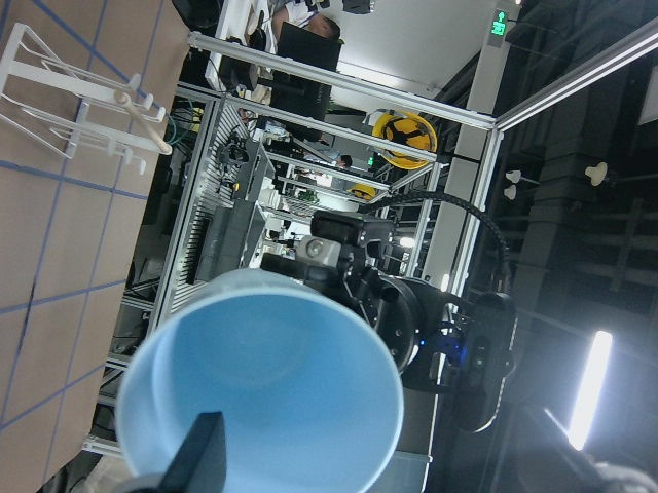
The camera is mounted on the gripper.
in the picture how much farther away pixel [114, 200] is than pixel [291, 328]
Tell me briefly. Approximately 92.8 cm.
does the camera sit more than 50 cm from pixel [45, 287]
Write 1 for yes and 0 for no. 1
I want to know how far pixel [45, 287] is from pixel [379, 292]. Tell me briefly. It's about 85.8 cm.
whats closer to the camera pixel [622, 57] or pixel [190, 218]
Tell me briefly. Looks like pixel [622, 57].
